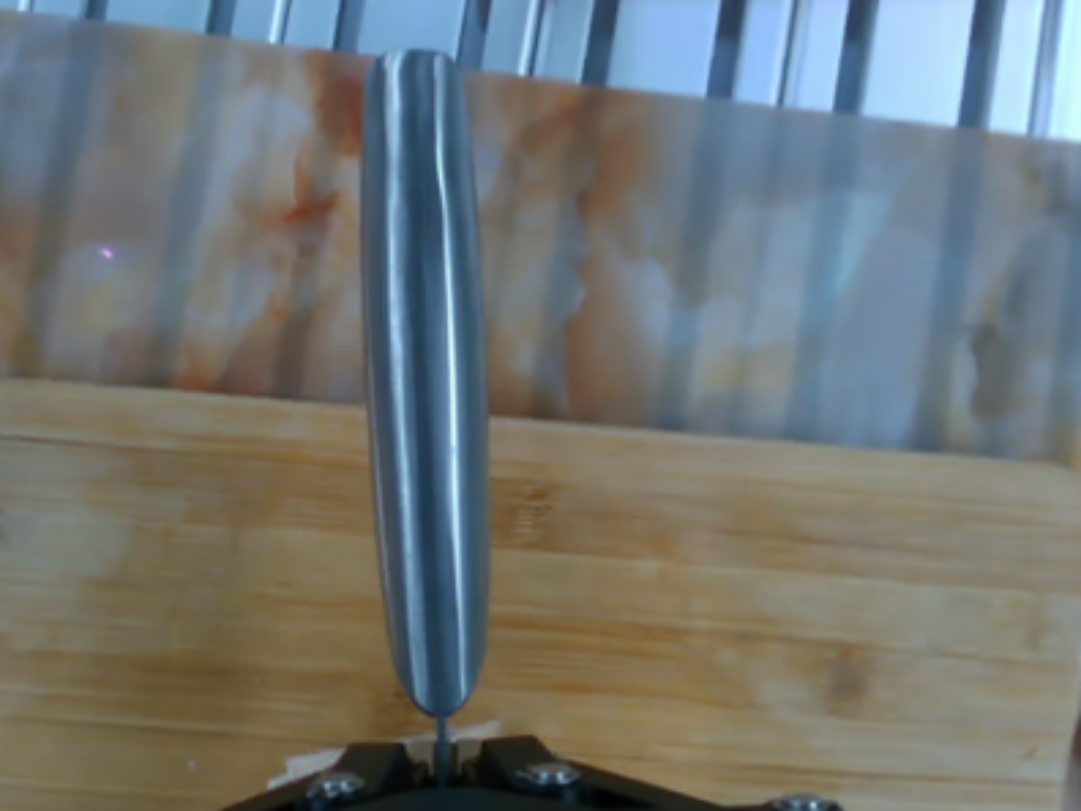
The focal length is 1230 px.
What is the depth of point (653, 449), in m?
0.368
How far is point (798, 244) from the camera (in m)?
0.389
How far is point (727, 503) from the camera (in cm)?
36.8
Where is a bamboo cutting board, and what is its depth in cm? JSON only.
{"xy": [787, 610], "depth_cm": 36.5}
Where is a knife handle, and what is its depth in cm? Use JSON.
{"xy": [419, 173], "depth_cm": 16.1}
